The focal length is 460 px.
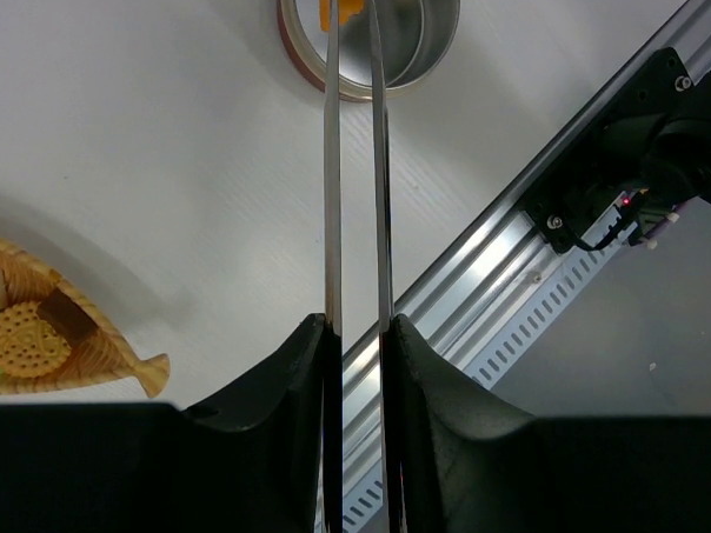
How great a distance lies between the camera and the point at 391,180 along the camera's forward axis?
369mm

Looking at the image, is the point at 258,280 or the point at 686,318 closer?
the point at 258,280

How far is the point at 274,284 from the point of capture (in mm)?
359

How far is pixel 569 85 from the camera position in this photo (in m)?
0.395

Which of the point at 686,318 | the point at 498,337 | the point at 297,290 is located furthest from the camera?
the point at 686,318

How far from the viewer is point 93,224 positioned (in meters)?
0.313

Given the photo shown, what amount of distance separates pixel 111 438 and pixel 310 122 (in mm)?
328

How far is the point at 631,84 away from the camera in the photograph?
15.86 inches

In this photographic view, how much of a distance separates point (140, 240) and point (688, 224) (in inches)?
20.48

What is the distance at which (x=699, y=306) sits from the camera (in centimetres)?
50.4

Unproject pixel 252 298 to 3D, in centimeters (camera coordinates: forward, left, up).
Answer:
(35.7, 8.0, -2.5)

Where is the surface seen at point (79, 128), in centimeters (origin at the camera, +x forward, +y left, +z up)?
(29.8, 18.1, 9.0)

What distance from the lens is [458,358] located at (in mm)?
424

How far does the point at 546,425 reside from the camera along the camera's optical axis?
0.109 ft

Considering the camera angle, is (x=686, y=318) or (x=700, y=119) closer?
(x=700, y=119)

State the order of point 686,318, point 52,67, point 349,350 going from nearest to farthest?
1. point 52,67
2. point 349,350
3. point 686,318

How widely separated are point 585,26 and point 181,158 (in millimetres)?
349

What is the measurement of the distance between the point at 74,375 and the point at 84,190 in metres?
0.123

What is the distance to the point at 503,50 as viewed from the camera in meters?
0.370

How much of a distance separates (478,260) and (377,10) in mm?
217

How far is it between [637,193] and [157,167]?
422 mm

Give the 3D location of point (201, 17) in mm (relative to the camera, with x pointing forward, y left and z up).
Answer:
(303, 102, 166)

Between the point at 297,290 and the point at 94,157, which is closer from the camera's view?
the point at 94,157
